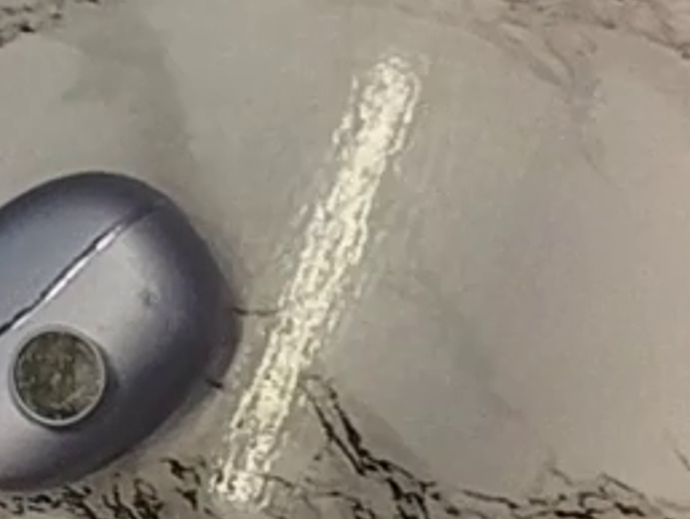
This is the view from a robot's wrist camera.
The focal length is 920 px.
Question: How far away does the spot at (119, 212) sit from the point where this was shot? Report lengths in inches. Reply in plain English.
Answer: From the lens, the spot at (119, 212) is about 6 inches away.

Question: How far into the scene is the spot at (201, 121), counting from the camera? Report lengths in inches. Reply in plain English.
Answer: The distance between the lens and the spot at (201, 121) is 7 inches.

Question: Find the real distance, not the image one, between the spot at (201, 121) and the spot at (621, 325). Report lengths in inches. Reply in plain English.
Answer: Between the spot at (201, 121) and the spot at (621, 325), the distance is 4 inches.

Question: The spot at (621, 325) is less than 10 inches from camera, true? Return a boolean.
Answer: True

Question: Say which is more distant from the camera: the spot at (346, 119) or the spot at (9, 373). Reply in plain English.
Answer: Of the spot at (346, 119) and the spot at (9, 373), the one sitting further away is the spot at (346, 119).

